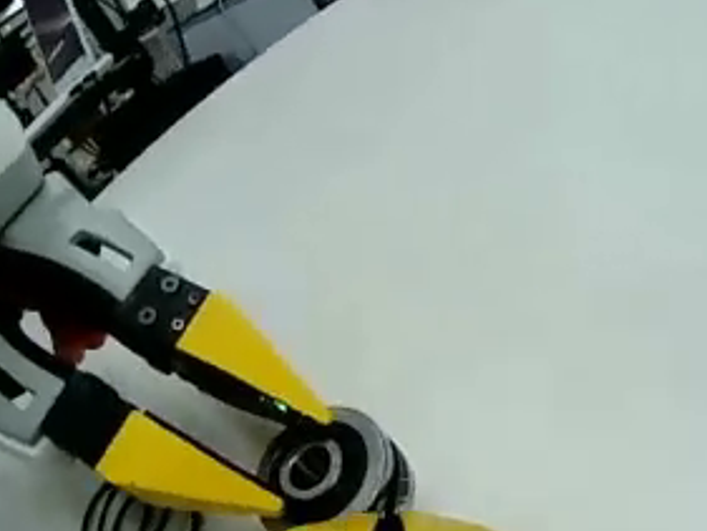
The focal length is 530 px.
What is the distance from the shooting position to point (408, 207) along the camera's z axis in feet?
0.774

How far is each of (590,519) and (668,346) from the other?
53 mm

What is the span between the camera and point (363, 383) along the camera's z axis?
17.3cm

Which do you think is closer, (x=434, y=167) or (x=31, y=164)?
(x=31, y=164)

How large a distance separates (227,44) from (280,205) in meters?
2.322

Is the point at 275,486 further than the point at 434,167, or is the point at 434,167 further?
the point at 434,167

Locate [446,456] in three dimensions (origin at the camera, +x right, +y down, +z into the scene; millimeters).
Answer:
(25, 52, 138)

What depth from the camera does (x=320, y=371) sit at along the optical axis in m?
0.188

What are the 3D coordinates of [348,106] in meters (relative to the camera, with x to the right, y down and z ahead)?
(-0.004, -0.112, 0.364)

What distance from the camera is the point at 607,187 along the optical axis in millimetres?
182

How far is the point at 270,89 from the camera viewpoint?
0.511 m

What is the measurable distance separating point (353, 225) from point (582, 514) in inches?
6.64

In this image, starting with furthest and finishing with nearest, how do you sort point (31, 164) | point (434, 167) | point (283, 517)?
point (434, 167)
point (31, 164)
point (283, 517)

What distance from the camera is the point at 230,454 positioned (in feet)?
0.585

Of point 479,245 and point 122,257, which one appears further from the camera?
point 479,245

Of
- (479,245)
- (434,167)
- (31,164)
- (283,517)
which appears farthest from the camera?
(434,167)

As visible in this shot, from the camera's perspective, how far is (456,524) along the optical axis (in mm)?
97

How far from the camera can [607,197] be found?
0.585 ft

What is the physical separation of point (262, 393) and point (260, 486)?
0.083 ft

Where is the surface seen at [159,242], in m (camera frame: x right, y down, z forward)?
(-0.135, -0.016, 0.355)

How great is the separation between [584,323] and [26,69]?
12.585ft

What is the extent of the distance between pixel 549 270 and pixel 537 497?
78 mm

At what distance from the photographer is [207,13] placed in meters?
2.236
